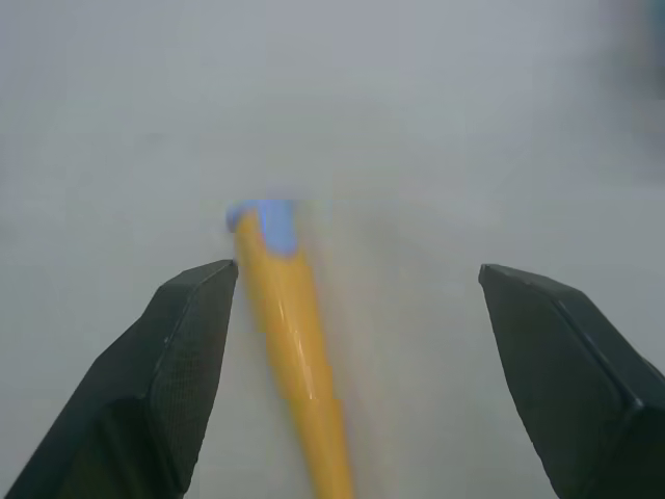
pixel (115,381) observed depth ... 5.8 cm
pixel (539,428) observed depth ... 7.4 cm
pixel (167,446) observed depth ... 6.1 cm
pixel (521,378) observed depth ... 8.1 cm
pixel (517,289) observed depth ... 8.4 cm
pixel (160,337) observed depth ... 6.4 cm
